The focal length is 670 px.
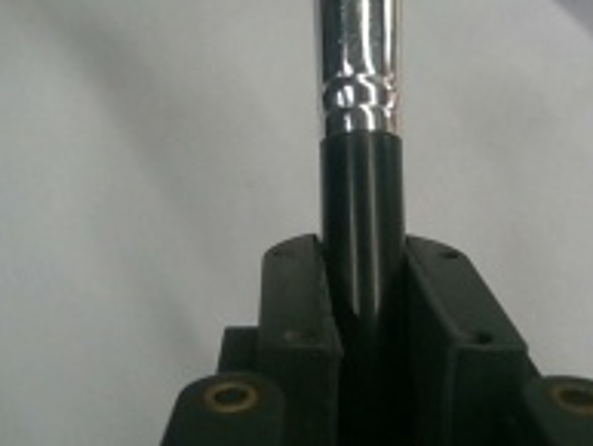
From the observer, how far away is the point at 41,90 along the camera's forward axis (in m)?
0.21

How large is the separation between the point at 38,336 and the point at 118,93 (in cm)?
8.0

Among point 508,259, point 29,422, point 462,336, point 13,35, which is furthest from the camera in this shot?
point 13,35

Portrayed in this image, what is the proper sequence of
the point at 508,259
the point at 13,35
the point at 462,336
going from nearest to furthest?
the point at 462,336
the point at 508,259
the point at 13,35

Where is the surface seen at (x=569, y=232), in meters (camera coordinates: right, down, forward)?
(0.083, 0.003, 0.201)

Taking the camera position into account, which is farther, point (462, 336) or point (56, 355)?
point (56, 355)

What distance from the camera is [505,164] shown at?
8.30 inches

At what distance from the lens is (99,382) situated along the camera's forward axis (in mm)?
170

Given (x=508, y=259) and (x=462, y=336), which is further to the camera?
(x=508, y=259)

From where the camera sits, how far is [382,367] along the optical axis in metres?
0.09

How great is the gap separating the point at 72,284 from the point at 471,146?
127 mm

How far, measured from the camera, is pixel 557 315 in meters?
0.19

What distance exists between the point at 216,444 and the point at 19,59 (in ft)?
0.62

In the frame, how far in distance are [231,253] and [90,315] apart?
42mm

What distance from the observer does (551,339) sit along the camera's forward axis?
0.18 metres

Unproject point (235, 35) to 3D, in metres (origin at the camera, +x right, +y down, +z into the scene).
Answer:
(-0.020, -0.062, 0.226)

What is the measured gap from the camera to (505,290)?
0.19 metres

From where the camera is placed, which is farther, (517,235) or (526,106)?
(526,106)

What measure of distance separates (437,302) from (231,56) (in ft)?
0.52

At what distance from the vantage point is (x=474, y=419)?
7.3 centimetres

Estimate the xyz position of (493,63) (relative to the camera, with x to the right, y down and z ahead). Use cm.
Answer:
(6.7, -5.4, 22.9)

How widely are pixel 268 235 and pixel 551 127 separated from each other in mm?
101

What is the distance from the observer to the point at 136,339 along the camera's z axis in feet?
0.58
